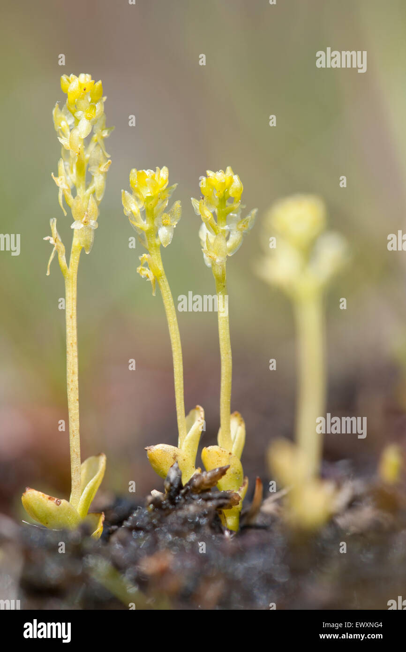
- Is the blurred flower spike @ [305, 289] more than 300mm from where the picture was taken? Write 1 for yes and 0 for no.
- 0
- What is the Euclidean distance between the slender stalk @ [73, 370] and the fleshy green leaf @ [90, 481]? Answer in mm. Roughly is fine. Answer in a sentence.
- The straight-line distance between the slender stalk @ [73, 370] and the fleshy green leaf @ [90, 481] is 14mm.
- For this photo, is pixel [342, 389] or the slender stalk @ [73, 370] closer to the camera? Answer in a sentence.
- Of pixel [342, 389] and the slender stalk @ [73, 370], the one in front from the camera's view is the slender stalk @ [73, 370].
- Is pixel [290, 558] more remote from the camera than pixel [129, 447]? Write 1 for yes and 0 for no.
- 0
- Say the depth of the fleshy green leaf @ [90, 481]. Answer in mm. Roughly is fine. Answer in a sentence.
- Seen from the camera, the fleshy green leaf @ [90, 481] lies at a depth of 89mm.
- How much distance separates the camera from the bog orchid plant @ [83, 210]? Answer in mm. Roughly is fine. Answer in a sentence.
- The depth of the bog orchid plant @ [83, 210] is 90mm.
- Is the gap between the camera and pixel [21, 551] smaller than 40mm? Write 1 for yes and 0 for no.
- 0
